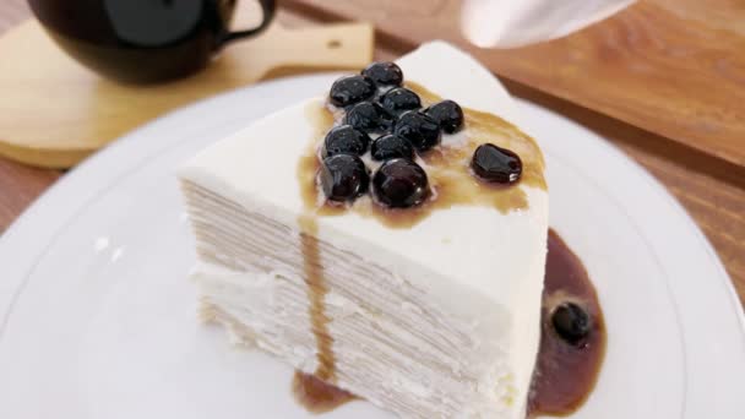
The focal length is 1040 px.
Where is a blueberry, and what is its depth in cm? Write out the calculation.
Location: (400, 184)
Endpoints: (373, 181), (428, 186)
Apparent span = √((428 − 373)² + (186 − 181)²) = 55 px
Actual span ≈ 1.1 cm
Depth = focal length × actual span / apparent span = 1040 × 1.1 / 55 = 20.8 cm
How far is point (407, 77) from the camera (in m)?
0.246
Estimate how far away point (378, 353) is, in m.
0.229
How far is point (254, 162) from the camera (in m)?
0.222
